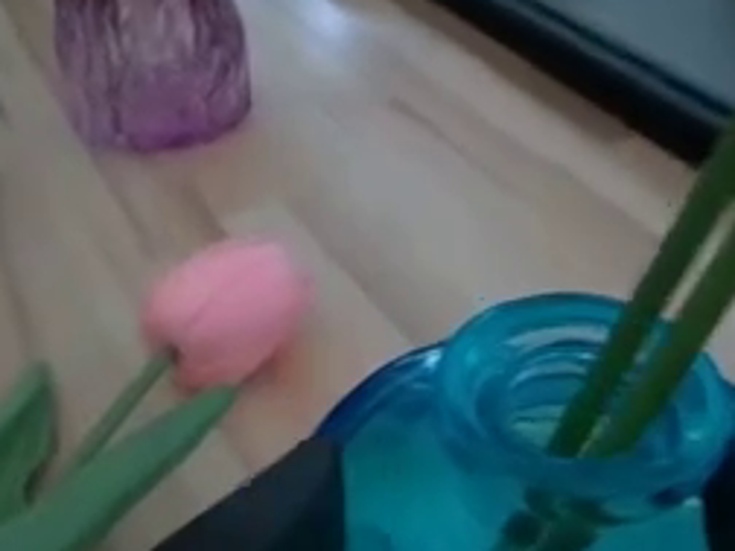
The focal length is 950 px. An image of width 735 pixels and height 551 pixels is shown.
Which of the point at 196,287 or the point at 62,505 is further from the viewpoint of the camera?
the point at 196,287

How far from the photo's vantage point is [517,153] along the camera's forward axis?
342 millimetres

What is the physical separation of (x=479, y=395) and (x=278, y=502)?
1.09 inches

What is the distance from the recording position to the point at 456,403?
10.1cm

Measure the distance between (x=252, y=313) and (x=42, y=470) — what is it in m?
0.06

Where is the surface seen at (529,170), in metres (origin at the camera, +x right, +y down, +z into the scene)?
(0.058, -0.037, 0.332)

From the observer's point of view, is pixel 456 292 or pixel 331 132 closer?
pixel 456 292

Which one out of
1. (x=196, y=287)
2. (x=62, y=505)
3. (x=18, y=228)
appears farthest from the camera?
(x=18, y=228)

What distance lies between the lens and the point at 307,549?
0.08 metres

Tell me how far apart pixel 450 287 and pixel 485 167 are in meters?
0.07

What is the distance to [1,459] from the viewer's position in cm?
22.8

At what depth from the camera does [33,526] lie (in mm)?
195

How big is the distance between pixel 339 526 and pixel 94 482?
0.12 meters

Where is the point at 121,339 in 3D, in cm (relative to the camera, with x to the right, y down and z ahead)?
(-6.8, 1.8, 26.9)

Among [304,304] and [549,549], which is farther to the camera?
[304,304]

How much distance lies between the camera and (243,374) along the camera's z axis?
9.56 inches

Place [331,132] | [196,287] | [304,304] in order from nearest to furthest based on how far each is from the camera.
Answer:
[196,287], [304,304], [331,132]

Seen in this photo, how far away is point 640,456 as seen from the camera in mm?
93

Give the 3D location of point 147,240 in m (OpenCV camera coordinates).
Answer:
(-0.069, -0.011, 0.307)

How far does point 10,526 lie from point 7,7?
0.34 m

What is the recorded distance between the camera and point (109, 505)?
0.20 m

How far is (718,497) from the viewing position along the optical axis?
100 mm

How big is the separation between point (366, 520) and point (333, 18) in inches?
14.77
